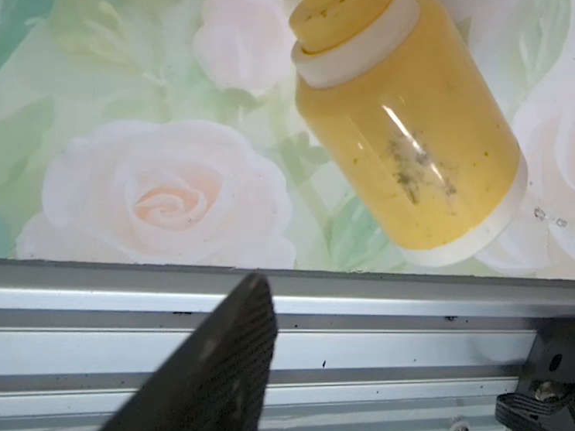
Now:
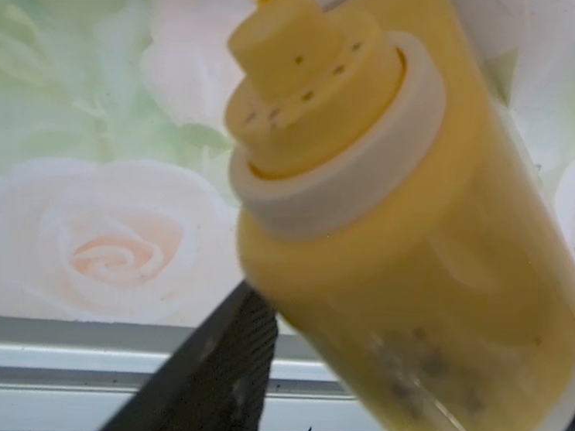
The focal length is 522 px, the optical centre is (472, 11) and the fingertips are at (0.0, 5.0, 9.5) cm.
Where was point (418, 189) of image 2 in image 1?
[407, 50]
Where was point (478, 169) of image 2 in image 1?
[443, 44]
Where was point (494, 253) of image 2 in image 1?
[455, 92]
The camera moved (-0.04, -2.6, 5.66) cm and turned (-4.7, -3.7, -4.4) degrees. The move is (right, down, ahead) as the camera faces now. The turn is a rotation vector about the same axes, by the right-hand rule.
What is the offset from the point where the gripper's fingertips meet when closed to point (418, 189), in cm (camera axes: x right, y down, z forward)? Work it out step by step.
Match in image 1: (407, 50)
Lens distortion: small
Corrected for the turn = (407, 50) rotated by (4.7, 3.7, 4.4) degrees = (440, 3)
Disparity in y = 3 - 189 = -186 px
Pixels from centre = 3 - 11 = -8 px
Depth = (focal length * move down - pixels from centre * move ahead) / disparity = (522 * (-2.6) - (-8) * 5.66) / (-186) = (-1357.2 - (-45.28)) / (-186) = -1311.92 / (-186) = 7.1 cm
Right of the camera ~ -0.7 cm
Down from the camera ~ 2.2 cm
Offset = (right, down, depth) - fingertips = (-0.7, 2.2, 7.1) - (0.0, 5.0, 9.5) = (-0.7, -2.8, -2.4) cm
If I closed now, would that point be between the fingertips? no
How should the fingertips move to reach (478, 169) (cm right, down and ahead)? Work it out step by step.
Match in image 1: (443, 44)
Lens distortion: small
Corrected for the turn = (443, 44) rotated by (4.7, 3.7, 4.4) degrees = (476, 0)
Disparity in y = 0 - 169 = -169 px
Pixels from centre = 0 - 11 = -11 px
Depth = (focal length * move down - pixels from centre * move ahead) / disparity = (522 * (-2.6) - (-11) * 5.66) / (-169) = (-1357.2 - (-62.26)) / (-169) = -1294.94 / (-169) = 7.7 cm
Right of the camera = (x - centre x) * depth / focal length = (478 - 472) * 7.7 / 522 = 0.1 cm
Down from the camera = (y - centre y) * depth / focal length = (169 - 11) * 7.7 / 522 = 2.3 cm
Offset = (right, down, depth) - fingertips = (0.1, 2.3, 7.7) - (0.0, 5.0, 9.5) = (0.1, -2.7, -1.8) cm
If I closed now, would that point be between the fingertips? no
